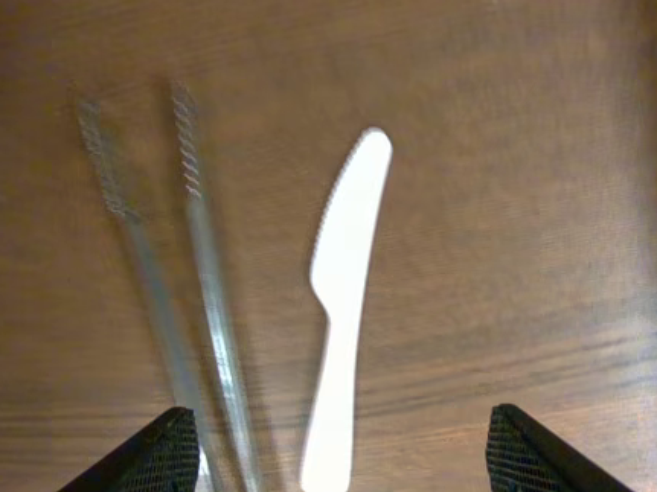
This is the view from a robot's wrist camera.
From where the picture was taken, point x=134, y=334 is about 237 millimetres away.
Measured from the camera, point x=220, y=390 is 237 millimetres away.
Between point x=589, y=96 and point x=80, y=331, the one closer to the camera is point x=589, y=96.
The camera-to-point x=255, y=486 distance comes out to 245 millimetres.
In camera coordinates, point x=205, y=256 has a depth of 226 millimetres.
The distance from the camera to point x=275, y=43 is 205 millimetres.
